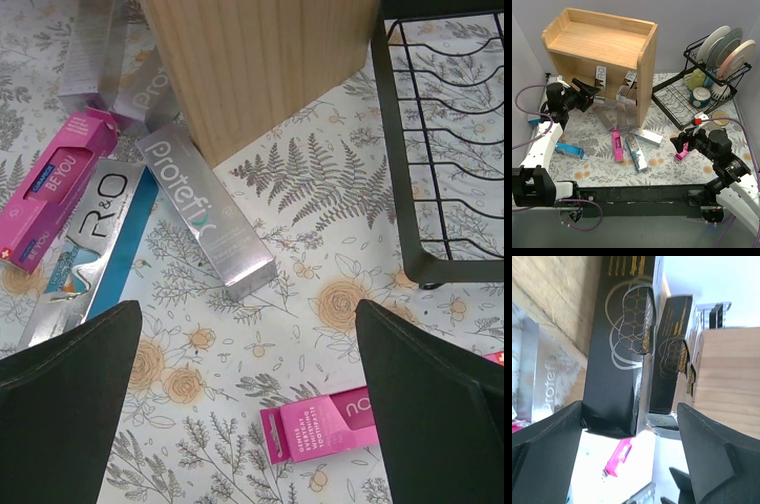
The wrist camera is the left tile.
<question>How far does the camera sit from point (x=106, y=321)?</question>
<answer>The depth at point (x=106, y=321) is 4.6 inches.</answer>
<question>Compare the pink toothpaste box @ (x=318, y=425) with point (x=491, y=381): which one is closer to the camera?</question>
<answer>Of the pink toothpaste box @ (x=318, y=425) and point (x=491, y=381), the camera is closer to point (x=491, y=381).</answer>
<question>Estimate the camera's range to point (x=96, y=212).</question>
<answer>Along the camera's viewing axis, point (x=96, y=212) is 13.6 inches out.</answer>
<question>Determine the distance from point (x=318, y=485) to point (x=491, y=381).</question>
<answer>The estimated distance from point (x=491, y=381) to point (x=318, y=485) is 9.8 inches.</answer>
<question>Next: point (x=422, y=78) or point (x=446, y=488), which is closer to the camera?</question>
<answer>Checking point (x=422, y=78) against point (x=446, y=488), the one with less depth is point (x=446, y=488).</answer>
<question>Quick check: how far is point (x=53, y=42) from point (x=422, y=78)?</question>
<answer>Point (x=422, y=78) lies at a distance from point (x=53, y=42) of about 16.9 inches.</answer>
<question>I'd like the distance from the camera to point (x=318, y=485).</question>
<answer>The camera is separated from point (x=318, y=485) by 11.1 inches.</answer>
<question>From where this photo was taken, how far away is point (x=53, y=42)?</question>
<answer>In this image, the depth of point (x=53, y=42) is roughly 19.7 inches.</answer>
